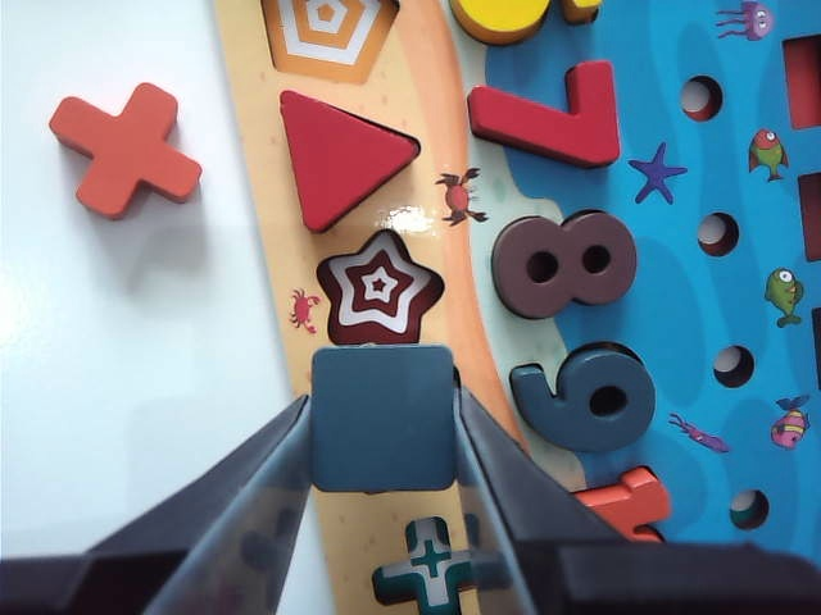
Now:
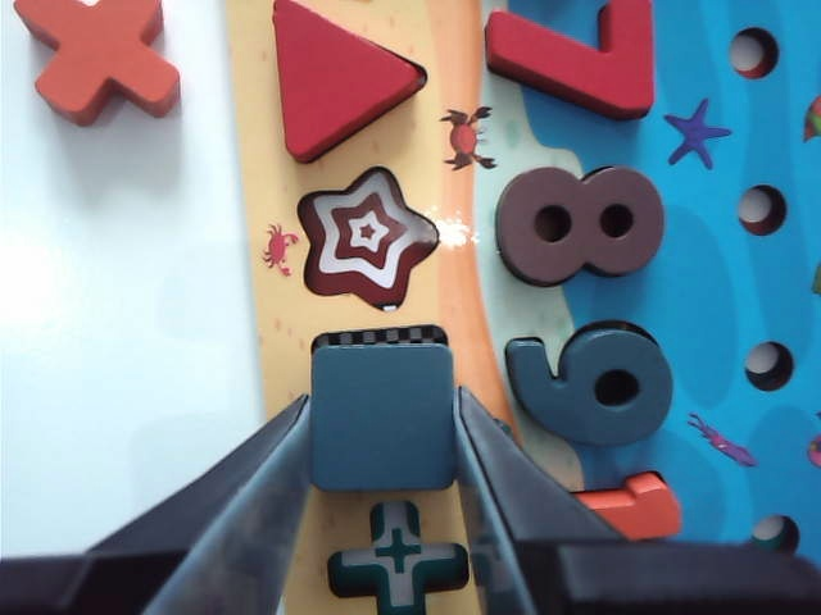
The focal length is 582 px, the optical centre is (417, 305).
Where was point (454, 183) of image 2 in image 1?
[453, 237]
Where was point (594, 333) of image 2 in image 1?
[585, 356]
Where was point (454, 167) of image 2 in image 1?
[451, 223]
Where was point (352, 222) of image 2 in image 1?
[364, 278]
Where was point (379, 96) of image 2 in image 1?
[381, 171]
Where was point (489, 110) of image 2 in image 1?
[477, 171]
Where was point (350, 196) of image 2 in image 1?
[361, 256]
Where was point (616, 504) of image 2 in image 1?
[614, 499]
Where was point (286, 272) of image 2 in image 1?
[312, 330]
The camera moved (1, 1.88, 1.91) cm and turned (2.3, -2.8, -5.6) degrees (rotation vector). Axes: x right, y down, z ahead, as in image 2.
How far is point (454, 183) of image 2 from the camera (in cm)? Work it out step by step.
In image 1: (453, 237)
Lens distortion: small
With the camera's turn undone = (453, 237) rotated by (-2.3, 2.8, 5.6) degrees = (487, 266)
Disparity in y = 266 - 183 = 83 px
Pixels from centre = 266 - 305 = -39 px
Depth = (focal length × move down - pixels from centre × move ahead) / disparity = (582 × 1.88 - (-39) × 1.91) / 83 = (1094.16 - (-74.49)) / 83 = 1168.65 / 83 = 14.1 cm
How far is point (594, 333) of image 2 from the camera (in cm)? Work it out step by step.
In image 1: (585, 356)
Lens distortion: small
With the camera's turn undone = (585, 356) rotated by (-2.3, 2.8, 5.6) degrees = (610, 398)
Disparity in y = 398 - 333 = 65 px
Pixels from centre = 398 - 305 = 93 px
Depth = (focal length × move down - pixels from centre × move ahead) / disparity = (582 × 1.88 - 93 × 1.91) / 65 = (1094.16 - 177.63) / 65 = 916.53 / 65 = 14.1 cm
